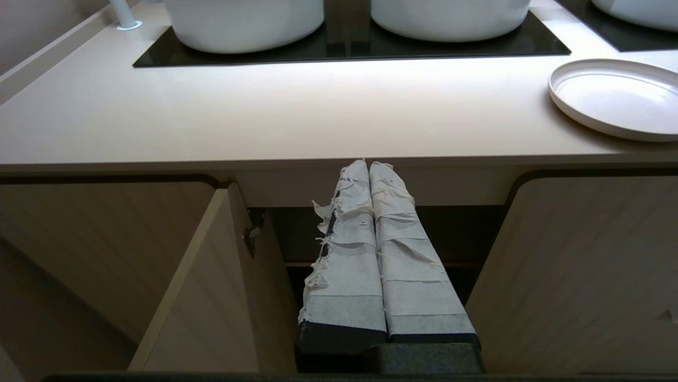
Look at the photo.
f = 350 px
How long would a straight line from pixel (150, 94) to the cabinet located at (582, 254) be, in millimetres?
About 779 millimetres
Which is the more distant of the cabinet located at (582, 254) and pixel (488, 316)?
Pixel (488, 316)
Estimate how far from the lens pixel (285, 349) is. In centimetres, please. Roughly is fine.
About 81 centimetres
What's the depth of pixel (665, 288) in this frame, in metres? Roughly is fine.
About 0.64 metres
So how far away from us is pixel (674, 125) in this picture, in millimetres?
About 450 millimetres
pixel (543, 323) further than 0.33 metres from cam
Yep
